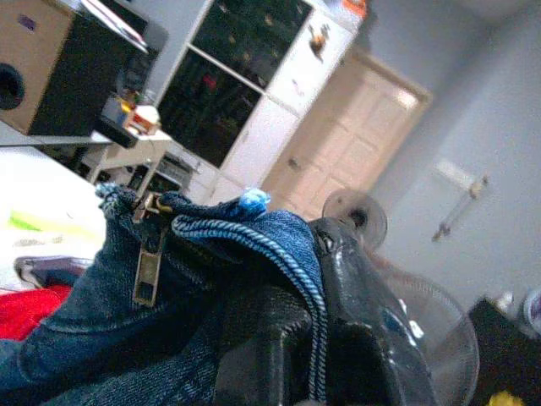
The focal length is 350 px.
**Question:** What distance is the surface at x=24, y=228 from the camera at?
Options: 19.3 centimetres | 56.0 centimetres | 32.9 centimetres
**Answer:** 56.0 centimetres

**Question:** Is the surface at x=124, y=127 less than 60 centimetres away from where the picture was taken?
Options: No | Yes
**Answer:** No

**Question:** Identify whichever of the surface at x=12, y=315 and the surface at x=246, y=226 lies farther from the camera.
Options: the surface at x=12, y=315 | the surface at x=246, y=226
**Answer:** the surface at x=12, y=315

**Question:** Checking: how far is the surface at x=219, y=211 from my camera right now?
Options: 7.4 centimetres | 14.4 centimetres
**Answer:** 7.4 centimetres

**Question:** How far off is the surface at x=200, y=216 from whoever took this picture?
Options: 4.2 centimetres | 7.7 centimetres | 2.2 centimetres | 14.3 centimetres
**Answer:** 7.7 centimetres

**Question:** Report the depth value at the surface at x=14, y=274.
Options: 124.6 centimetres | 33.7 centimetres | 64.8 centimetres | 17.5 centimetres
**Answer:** 33.7 centimetres

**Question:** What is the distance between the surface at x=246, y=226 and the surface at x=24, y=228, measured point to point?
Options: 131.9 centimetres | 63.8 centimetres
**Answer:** 63.8 centimetres

